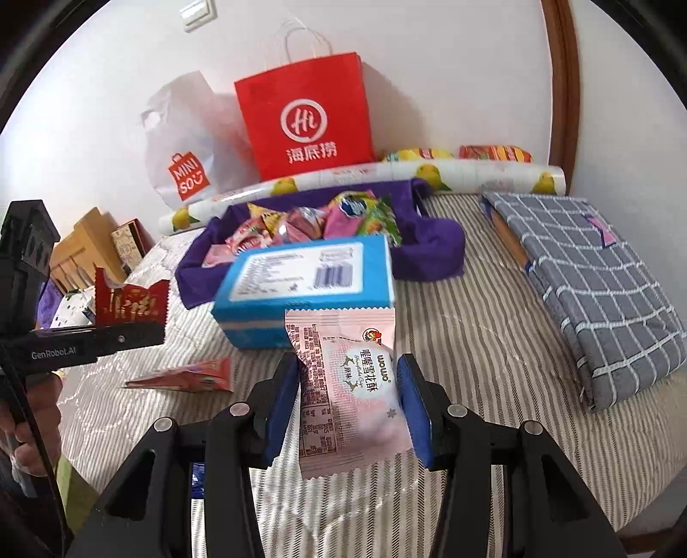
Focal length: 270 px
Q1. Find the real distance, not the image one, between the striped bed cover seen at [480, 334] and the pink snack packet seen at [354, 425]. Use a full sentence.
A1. Between the striped bed cover seen at [480, 334] and the pink snack packet seen at [354, 425], the distance is 16.4 centimetres.

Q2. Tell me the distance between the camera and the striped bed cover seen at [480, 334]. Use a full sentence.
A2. Along the camera's viewing axis, the striped bed cover seen at [480, 334] is 21.5 centimetres out.

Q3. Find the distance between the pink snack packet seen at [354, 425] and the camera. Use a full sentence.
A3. The estimated depth of the pink snack packet seen at [354, 425] from the camera is 10.0 centimetres.

